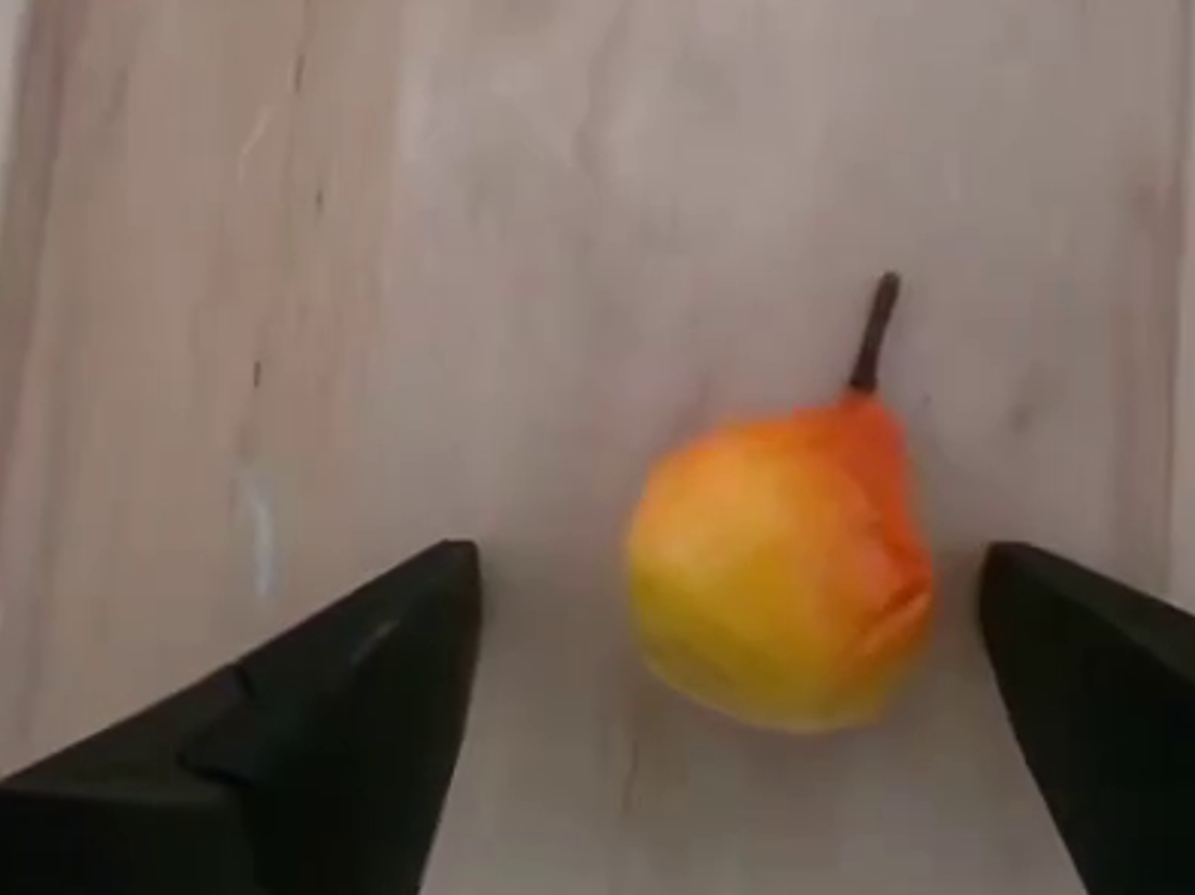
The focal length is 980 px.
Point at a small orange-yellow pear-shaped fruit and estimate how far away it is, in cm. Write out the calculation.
Location: (779, 560)
Opposite edges: (631, 529), (910, 497)
Span in pixels = √((910 - 631)² + (529 - 497)²) = 281 px
True span ≈ 2.5 cm
Depth = focal length × true span / span in pixels = 980 × 2.5 / 281 = 8.7 cm
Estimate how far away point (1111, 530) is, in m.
0.11
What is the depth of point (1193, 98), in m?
0.11
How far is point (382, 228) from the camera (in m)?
0.11
